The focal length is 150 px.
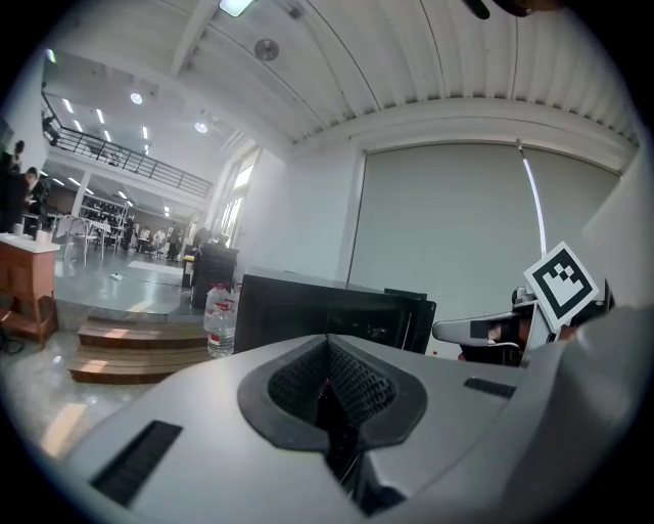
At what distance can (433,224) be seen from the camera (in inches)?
52.16

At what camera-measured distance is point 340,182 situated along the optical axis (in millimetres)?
1782

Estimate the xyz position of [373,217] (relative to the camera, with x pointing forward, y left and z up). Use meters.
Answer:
(1.697, -0.555, 0.482)

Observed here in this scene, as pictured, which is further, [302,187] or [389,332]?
[302,187]

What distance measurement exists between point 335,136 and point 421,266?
2.098 m

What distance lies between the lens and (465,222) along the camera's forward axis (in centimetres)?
115.3

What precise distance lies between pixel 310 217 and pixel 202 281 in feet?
5.884

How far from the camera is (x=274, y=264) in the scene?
215.3cm

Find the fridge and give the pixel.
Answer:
(308,308)

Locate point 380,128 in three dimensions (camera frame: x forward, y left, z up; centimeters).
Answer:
(159.9, -72.7, 171.5)

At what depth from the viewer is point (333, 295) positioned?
26.8 centimetres

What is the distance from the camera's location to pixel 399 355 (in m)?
0.072

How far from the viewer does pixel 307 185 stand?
2.111 meters

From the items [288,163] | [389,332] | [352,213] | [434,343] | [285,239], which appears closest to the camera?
[389,332]

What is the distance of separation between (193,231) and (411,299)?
16.071ft

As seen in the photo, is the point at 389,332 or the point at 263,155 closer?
the point at 389,332

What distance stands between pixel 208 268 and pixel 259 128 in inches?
89.53

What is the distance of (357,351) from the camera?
8.3cm
